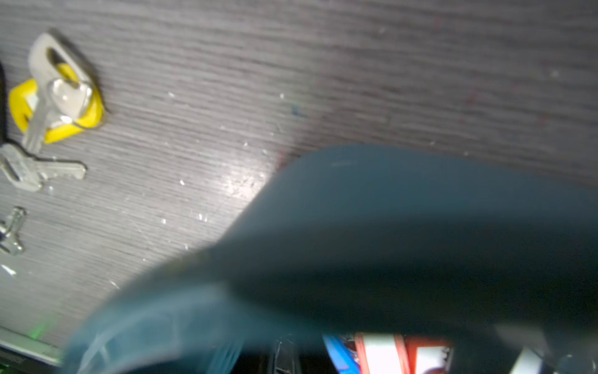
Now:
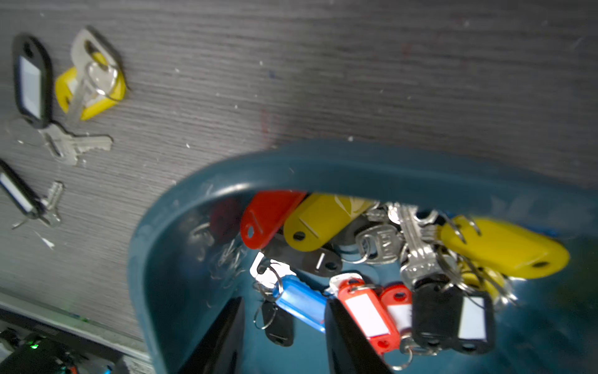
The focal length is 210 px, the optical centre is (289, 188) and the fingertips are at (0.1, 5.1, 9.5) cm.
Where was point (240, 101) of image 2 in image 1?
[251, 138]
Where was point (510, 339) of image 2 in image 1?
out of view
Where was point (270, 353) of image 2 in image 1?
out of view
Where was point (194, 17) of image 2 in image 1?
[197, 32]
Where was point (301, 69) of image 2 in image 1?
[333, 108]
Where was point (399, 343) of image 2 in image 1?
out of view
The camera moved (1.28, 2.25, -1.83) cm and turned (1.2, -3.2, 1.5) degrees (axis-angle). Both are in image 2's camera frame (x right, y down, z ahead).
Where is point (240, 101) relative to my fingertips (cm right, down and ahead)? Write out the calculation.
In image 1: (251, 138)
Lens distortion: small
With the camera's turn undone = (251, 138) rotated by (-1.2, 3.2, -1.5) degrees = (262, 144)
Disparity in y = 144 - 101 = 43 px
Pixels from centre = 144 - 188 = -44 px
Depth = (focal length × move down - pixels from centre × move ahead) / disparity = (210 × 2.25 - (-44) × (-1.83)) / 43 = (472.5 - 80.52) / 43 = 391.98 / 43 = 9.1 cm
Right of the camera ≈ -2.1 cm
Down from the camera ≈ -3.5 cm
From the fingertips = (right, down, depth) - fingertips = (-2.1, -3.5, 9.1) - (0.1, 5.1, 9.5) = (-2.2, -8.6, -0.4) cm
Between the fingers? no
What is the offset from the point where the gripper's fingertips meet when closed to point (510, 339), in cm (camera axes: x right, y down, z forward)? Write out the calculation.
In image 1: out of view, so can't triangulate
Depth by eye ≈ 10.9 cm
Right of the camera ≈ 11.6 cm
Down from the camera ≈ 7.4 cm
From the fingertips = (right, down, depth) - fingertips = (11.6, 7.4, 10.9) - (0.1, 5.1, 9.5) = (11.5, 2.3, 1.4) cm
Between the fingers? no
